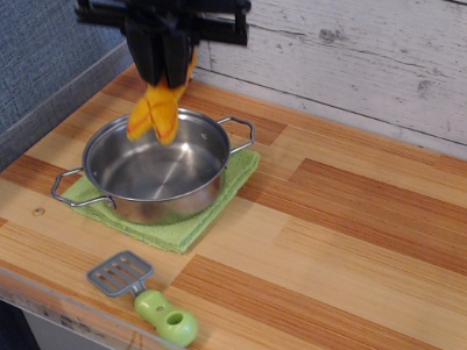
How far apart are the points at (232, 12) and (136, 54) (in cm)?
6.7
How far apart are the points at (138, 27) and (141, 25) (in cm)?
0.4
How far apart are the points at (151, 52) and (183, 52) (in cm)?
2.3
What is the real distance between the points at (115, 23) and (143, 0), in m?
0.03
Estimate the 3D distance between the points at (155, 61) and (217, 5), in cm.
6.3
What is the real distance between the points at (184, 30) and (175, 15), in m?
0.02
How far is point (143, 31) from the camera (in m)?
0.41
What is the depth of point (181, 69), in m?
0.43
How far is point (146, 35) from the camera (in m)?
0.41
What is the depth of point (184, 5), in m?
0.40
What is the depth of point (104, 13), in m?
0.41
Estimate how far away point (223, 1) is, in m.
0.40
